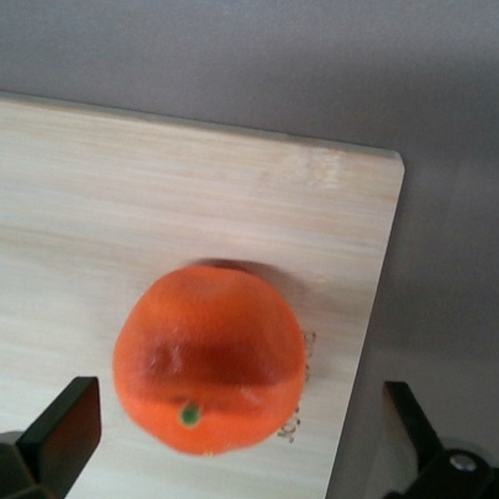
Query: is the gripper right of the wooden board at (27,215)
Yes or no?
Result: yes
Query: Compute the lateral displacement of the orange from the center of the fingertips. No need to be exact. Don't use digits.
Result: one centimetre to the left
Query: Estimate the camera's range to the wooden board. No need to be exact. Don't use digits.
Result: twenty-one centimetres
Query: Find the distance between the orange and the camera. No need to be exact. Don't use digits.
Result: seventeen centimetres
Query: In the wrist camera's image, what's the vertical gap between the wooden board and the gripper's pointing direction? No need to be exact. Don't use digits.
Result: six centimetres up
